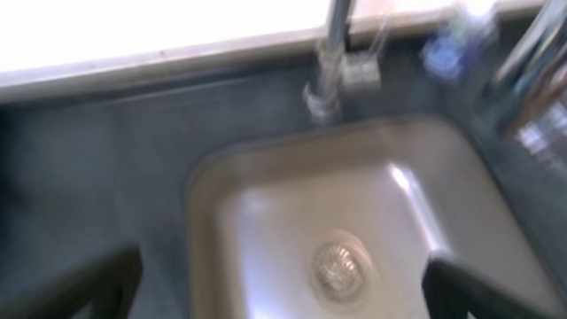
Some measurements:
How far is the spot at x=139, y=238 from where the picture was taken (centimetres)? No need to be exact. approximately 35 centimeters
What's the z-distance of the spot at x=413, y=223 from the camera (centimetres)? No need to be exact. approximately 37 centimeters
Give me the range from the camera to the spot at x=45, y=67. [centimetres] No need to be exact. approximately 38 centimeters
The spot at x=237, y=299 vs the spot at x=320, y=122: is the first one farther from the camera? no
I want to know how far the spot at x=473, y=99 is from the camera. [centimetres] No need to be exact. approximately 42 centimeters
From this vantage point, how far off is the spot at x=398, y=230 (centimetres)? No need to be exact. approximately 37 centimeters
